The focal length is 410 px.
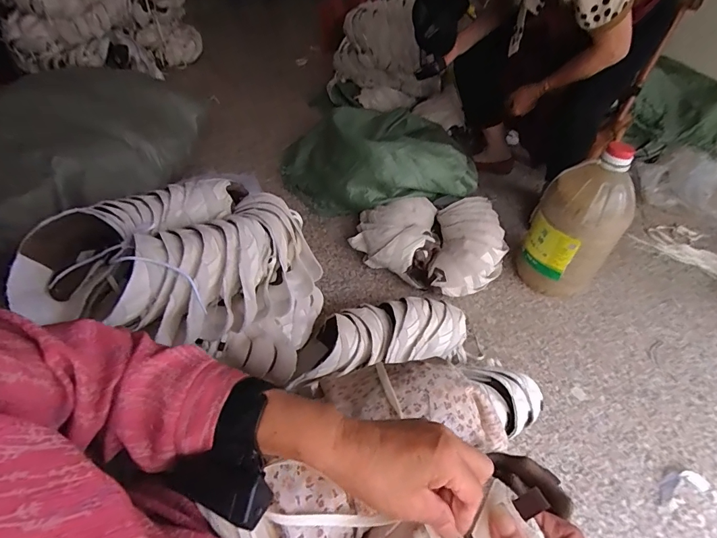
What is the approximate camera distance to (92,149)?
1.011 metres

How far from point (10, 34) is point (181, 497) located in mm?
1687

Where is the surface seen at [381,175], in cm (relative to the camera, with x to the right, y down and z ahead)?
(6.1, -25.3, 110.8)

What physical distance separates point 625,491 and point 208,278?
87.1 cm

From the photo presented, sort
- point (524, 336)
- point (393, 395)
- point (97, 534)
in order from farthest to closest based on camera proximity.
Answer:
point (524, 336) → point (393, 395) → point (97, 534)

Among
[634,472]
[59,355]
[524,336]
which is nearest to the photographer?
[59,355]

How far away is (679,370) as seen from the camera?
1.003m

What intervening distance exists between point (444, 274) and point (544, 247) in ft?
0.885

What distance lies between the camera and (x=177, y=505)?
13.76 inches

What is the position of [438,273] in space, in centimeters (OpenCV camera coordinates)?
(20.4, 1.1, 104.7)

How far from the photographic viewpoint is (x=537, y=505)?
30.6cm

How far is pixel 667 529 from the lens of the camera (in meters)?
0.755

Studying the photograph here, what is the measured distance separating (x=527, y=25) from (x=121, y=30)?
1258 mm

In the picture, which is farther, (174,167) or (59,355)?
(174,167)

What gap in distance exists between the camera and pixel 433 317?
35.77 inches

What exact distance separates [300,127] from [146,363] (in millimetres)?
1602

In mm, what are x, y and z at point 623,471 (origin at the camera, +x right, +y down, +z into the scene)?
(531, 405, 821)

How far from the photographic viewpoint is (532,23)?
1.047 metres

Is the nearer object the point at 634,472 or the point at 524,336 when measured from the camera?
the point at 634,472

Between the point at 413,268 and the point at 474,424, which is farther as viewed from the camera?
the point at 413,268

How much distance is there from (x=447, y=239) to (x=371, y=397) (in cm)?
76.5

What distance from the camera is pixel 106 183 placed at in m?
1.030

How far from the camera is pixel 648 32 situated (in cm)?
106.2
